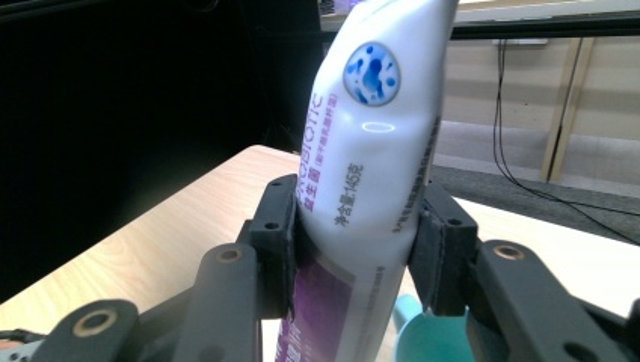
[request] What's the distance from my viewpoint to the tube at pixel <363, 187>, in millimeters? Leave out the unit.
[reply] 75
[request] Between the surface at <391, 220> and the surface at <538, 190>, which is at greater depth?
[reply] surface at <538, 190>
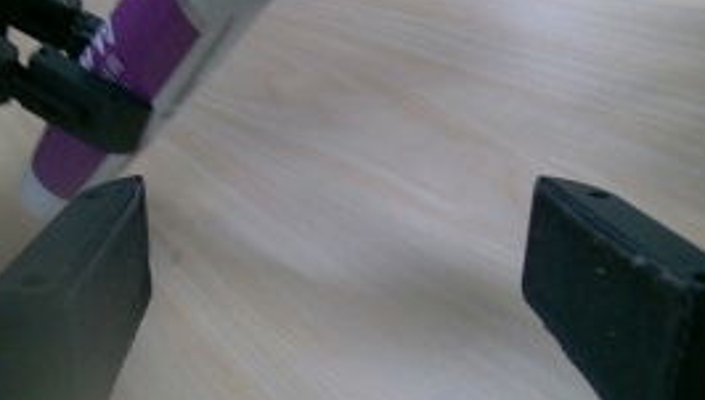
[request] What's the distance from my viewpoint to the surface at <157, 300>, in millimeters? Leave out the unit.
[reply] 221
